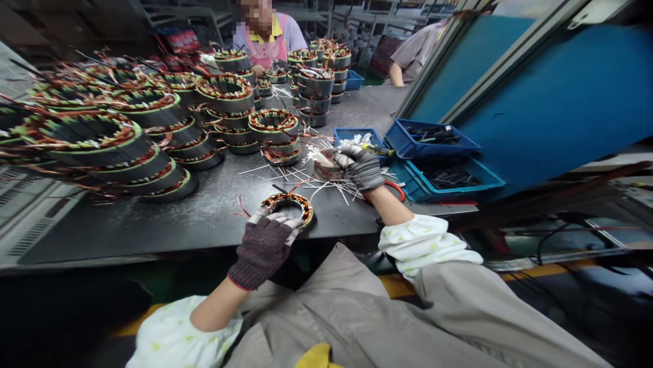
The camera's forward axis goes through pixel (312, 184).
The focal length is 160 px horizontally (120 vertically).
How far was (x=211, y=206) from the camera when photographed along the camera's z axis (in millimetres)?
401

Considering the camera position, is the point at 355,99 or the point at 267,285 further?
the point at 355,99

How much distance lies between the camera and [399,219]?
31.2 centimetres

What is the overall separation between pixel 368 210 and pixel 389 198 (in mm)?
113

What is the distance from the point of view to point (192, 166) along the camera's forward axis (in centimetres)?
46.3

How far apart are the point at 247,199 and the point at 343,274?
388 mm

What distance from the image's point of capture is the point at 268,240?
25.7cm

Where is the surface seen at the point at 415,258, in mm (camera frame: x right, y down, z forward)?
(178, 170, 279)

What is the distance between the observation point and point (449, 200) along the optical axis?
45.0 centimetres

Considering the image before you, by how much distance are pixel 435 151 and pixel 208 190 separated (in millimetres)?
594

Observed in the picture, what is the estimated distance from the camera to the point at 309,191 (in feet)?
1.474

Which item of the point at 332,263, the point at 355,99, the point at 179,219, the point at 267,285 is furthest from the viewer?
the point at 355,99

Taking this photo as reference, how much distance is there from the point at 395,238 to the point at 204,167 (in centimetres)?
53.9

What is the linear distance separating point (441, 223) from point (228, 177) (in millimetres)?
519

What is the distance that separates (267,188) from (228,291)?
0.284m

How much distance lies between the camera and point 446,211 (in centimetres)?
43.3

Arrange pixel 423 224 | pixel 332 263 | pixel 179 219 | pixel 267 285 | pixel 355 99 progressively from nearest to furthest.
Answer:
pixel 423 224, pixel 179 219, pixel 267 285, pixel 332 263, pixel 355 99

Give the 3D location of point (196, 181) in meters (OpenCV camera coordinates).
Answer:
(-0.321, -0.010, 0.447)

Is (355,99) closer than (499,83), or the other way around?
(499,83)

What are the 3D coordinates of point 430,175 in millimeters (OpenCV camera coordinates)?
(341, -32, 469)

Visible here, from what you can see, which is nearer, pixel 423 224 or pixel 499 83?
pixel 423 224

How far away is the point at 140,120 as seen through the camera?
30.9 cm

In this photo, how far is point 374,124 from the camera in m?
0.691
